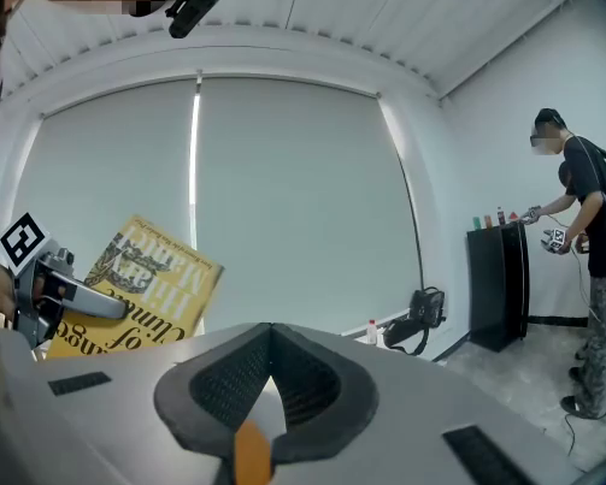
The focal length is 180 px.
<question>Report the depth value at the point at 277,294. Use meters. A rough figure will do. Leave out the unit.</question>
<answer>1.1</answer>
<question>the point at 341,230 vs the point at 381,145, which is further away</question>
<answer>point at 381,145</answer>
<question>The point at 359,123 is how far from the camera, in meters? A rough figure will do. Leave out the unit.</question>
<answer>1.4</answer>
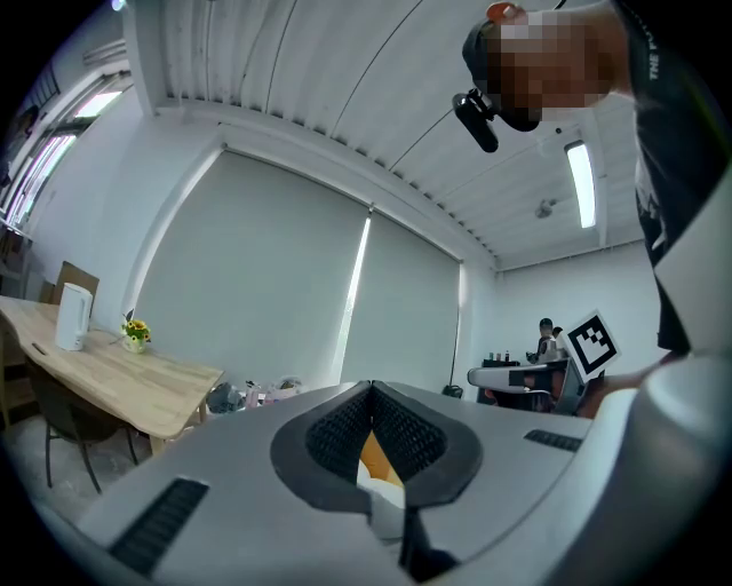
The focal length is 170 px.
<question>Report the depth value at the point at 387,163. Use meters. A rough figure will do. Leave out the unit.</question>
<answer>1.6</answer>
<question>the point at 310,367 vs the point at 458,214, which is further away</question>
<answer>point at 458,214</answer>
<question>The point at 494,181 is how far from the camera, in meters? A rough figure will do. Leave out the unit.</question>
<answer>1.5</answer>
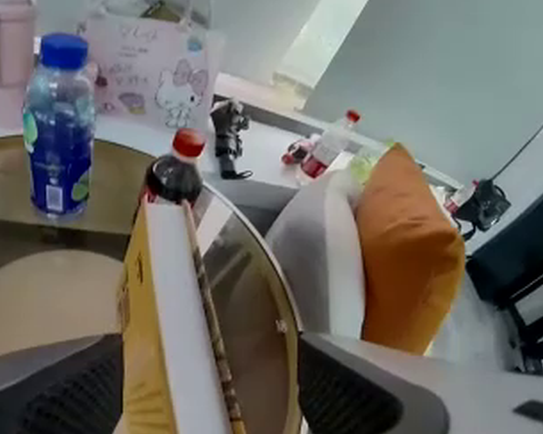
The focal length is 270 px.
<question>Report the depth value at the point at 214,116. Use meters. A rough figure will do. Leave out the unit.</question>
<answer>0.7</answer>
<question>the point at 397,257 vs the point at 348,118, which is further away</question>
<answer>point at 348,118</answer>
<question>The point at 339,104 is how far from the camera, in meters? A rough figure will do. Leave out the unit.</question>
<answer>0.8</answer>
